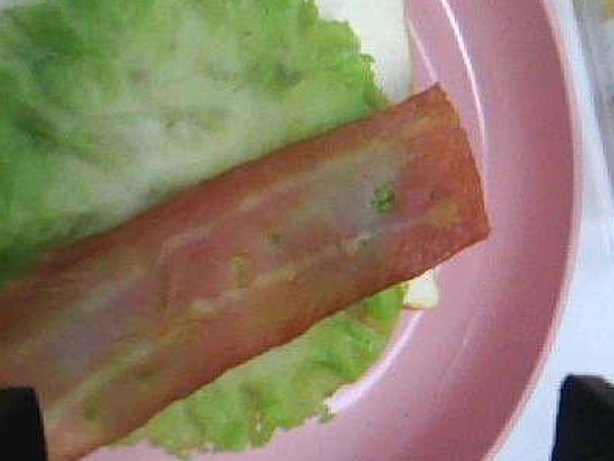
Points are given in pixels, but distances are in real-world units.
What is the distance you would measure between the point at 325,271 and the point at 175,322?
0.123 feet

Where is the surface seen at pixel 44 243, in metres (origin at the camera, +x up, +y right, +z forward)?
(-0.002, -0.052, 0.153)

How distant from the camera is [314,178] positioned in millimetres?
179

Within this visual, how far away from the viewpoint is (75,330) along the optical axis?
0.502 feet

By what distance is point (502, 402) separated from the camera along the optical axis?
0.22 m

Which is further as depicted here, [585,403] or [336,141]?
[336,141]

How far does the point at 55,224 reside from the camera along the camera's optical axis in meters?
0.15

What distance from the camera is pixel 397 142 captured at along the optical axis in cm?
18.7

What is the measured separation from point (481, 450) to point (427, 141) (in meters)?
0.09

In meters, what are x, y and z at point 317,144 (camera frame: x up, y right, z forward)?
(0.020, 0.003, 0.181)

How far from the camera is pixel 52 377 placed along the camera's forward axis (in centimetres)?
15.3

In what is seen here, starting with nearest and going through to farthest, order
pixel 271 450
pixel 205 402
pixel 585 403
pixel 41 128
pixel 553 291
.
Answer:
pixel 585 403
pixel 41 128
pixel 205 402
pixel 271 450
pixel 553 291

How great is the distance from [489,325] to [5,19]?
0.16 meters

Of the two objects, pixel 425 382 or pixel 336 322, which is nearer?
pixel 336 322

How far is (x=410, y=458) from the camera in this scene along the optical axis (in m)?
0.22

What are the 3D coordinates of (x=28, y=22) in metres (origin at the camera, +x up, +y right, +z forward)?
(0.041, -0.055, 0.154)

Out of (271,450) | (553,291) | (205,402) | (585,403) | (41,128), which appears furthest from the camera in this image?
(553,291)

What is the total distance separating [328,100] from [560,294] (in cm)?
9.5

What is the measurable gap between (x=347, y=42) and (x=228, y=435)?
98mm

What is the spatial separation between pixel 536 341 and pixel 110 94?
0.14m

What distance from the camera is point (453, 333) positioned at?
23.5 centimetres

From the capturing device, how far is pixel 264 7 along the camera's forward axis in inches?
6.96

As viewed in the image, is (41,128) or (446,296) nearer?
(41,128)
